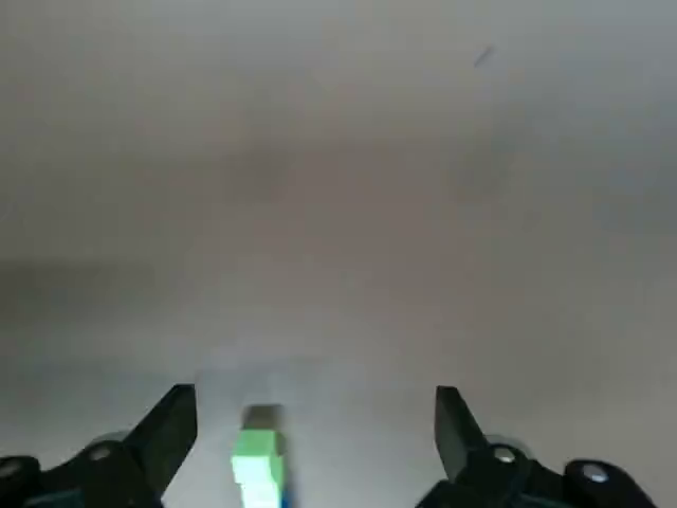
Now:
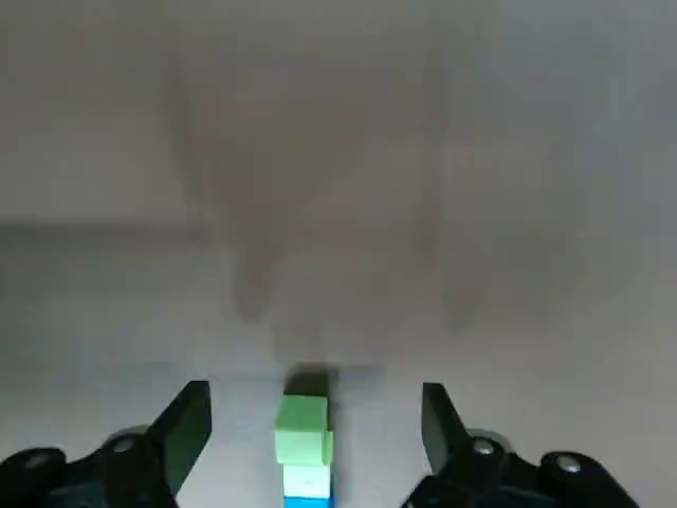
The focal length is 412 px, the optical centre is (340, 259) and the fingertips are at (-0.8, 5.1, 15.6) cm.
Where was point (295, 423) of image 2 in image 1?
[250, 450]
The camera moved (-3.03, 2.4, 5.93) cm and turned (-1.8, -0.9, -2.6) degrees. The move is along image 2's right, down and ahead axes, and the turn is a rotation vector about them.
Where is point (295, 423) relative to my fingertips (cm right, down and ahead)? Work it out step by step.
Same point in image 1: (250, 450)
Lens distortion: small
Without the rotation = (250, 450) rotated by (1.8, 0.9, 2.6) degrees = (250, 430)
Parallax in x = 250 − 295 = -45 px
Pixels from centre = 250 − 340 = -90 px
Depth = (focal length × move right − pixels from centre × move ahead) ÷ parallax = (412 × (-3.03) − (-90) × 5.93) ÷ (-45) = (-1248.36 − (-533.7)) ÷ (-45) = -714.66 ÷ (-45) = 15.9 cm
Right of the camera = (x − centre x) × depth ÷ focal length = (295 − 340) × 15.9 ÷ 412 = -1.7 cm
Down from the camera = (y − centre y) × depth ÷ focal length = (423 − 259) × 15.9 ÷ 412 = 6.3 cm
From the fingertips = (right, down, depth) − fingertips = (-1.7, 6.3, 15.9) − (-0.8, 5.1, 15.6) = (-0.9, 1.2, 0.3) cm
Would closing now pinch that exact spot? maybe
